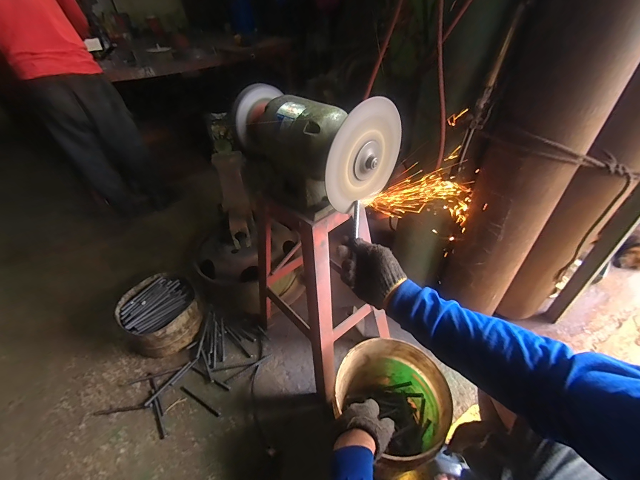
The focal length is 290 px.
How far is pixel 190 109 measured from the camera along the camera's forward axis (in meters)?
2.30

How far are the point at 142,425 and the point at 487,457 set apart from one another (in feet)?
3.37

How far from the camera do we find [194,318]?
3.810ft

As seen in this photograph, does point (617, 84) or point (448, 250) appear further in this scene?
point (448, 250)

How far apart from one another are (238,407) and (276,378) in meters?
0.15

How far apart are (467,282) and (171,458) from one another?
3.696 feet

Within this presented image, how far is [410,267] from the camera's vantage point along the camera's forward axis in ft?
3.85

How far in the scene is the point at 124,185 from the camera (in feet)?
5.99

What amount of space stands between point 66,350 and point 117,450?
55.8 cm

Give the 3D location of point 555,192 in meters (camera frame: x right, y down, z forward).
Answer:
(0.634, -0.128, 0.767)

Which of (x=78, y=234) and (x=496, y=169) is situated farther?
(x=78, y=234)

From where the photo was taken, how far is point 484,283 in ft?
3.27

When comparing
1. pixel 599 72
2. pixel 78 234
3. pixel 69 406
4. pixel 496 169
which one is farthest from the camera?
pixel 78 234

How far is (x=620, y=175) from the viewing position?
0.72 m

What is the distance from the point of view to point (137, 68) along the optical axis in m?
1.83

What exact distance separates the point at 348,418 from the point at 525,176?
73.7 cm

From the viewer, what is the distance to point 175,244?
169.7cm

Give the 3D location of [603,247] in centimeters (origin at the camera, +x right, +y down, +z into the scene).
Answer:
(100.0, 2.8, 100.6)

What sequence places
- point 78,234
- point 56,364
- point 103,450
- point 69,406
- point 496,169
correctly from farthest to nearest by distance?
point 78,234 → point 56,364 → point 69,406 → point 103,450 → point 496,169

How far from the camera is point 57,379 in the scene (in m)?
1.09

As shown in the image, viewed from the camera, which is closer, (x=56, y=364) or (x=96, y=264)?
(x=56, y=364)

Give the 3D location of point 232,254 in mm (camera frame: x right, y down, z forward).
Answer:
(-377, 62, 1231)

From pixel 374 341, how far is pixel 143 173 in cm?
184.8
